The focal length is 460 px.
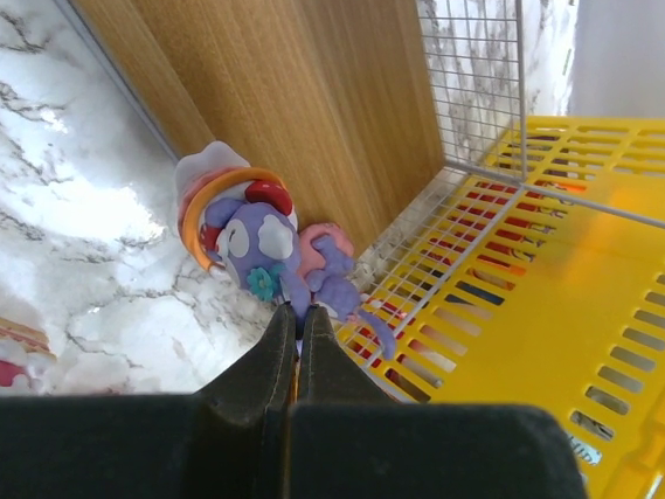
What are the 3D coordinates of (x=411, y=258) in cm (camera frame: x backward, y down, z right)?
(-40.6, 0.8, 7.0)

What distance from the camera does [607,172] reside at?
379 mm

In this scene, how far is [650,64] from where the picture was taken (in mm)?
484

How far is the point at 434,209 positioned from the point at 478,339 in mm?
145

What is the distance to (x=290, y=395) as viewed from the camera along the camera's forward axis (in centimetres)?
8.0

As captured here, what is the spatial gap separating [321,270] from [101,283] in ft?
0.416

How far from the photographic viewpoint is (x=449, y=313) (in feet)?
1.154

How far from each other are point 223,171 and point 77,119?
8.4cm

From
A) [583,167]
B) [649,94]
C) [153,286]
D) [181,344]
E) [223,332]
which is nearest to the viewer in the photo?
[153,286]

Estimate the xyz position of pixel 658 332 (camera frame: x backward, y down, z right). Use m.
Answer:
(-0.278, 0.051, 0.198)

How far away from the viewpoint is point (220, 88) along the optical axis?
9.20 inches

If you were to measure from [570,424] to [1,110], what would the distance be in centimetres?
32.8

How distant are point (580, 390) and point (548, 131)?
0.869ft

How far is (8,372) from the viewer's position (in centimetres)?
18.1

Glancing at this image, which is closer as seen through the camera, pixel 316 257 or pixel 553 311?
pixel 316 257

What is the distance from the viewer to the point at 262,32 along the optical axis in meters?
0.238

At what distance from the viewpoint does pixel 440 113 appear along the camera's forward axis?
371mm

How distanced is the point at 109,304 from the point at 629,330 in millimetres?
313

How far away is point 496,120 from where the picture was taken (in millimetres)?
450

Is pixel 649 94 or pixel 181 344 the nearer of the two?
pixel 181 344

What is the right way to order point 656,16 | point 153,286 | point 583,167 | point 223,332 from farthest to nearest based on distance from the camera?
point 656,16 → point 583,167 → point 223,332 → point 153,286

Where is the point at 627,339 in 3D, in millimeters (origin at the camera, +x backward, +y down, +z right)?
(-283, 56, 182)

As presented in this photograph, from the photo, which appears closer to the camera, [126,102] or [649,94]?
[126,102]
